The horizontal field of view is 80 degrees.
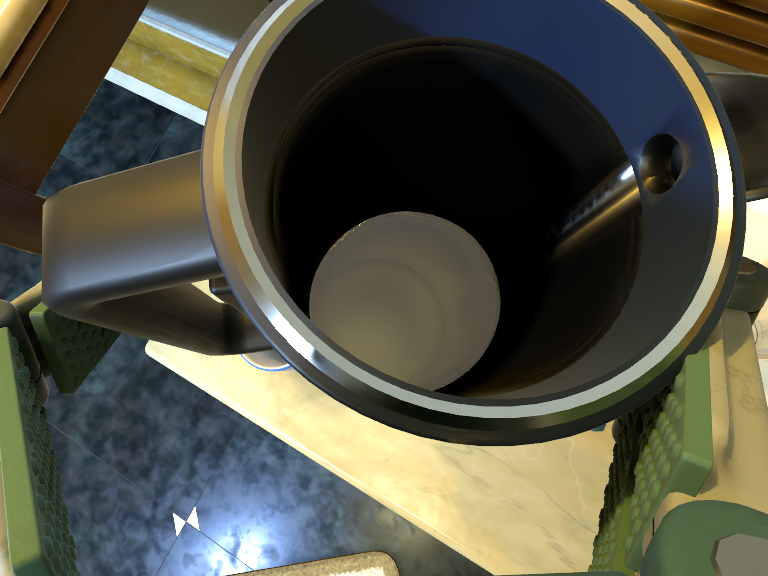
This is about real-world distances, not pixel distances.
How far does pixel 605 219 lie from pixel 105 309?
130 millimetres

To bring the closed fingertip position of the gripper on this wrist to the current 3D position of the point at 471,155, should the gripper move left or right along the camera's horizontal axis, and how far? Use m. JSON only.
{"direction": "right", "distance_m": 0.043}

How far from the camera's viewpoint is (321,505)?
3.180 feet

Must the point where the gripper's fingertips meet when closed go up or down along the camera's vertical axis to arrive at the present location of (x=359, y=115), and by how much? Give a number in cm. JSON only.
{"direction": "up", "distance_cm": 4.0}

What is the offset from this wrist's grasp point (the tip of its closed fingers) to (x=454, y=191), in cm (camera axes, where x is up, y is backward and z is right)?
(2.9, -1.8, 4.2)

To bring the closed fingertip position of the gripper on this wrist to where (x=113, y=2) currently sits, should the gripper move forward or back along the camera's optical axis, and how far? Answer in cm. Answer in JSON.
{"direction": "forward", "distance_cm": 19.3}

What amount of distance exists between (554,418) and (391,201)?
0.503 feet

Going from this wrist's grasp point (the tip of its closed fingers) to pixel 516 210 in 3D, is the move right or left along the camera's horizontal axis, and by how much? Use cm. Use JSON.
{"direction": "right", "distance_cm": 6.1}

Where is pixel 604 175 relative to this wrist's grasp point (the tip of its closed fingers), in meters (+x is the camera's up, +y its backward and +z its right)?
(0.018, 0.054, 0.070)

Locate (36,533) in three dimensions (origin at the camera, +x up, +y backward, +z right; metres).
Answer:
(-0.034, -0.064, -0.048)

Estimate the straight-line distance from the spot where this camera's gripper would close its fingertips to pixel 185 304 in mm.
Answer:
63

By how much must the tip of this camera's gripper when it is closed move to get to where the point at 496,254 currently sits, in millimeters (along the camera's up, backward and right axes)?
(4, -30, 62)

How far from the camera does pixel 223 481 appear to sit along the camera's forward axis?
3.309 feet

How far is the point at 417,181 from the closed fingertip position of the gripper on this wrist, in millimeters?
46

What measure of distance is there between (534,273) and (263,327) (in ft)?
0.403

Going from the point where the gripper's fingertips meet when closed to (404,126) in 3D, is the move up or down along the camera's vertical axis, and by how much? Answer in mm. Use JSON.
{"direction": "up", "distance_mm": 42}

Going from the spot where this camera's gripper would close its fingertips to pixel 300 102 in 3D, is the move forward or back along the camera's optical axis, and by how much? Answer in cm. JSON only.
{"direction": "back", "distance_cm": 6.6}

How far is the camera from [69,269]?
0.092 m

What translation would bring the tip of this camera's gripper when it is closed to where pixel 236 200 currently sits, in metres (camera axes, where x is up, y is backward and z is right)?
(0.004, 0.096, -0.013)

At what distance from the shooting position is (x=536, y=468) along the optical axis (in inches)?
17.87
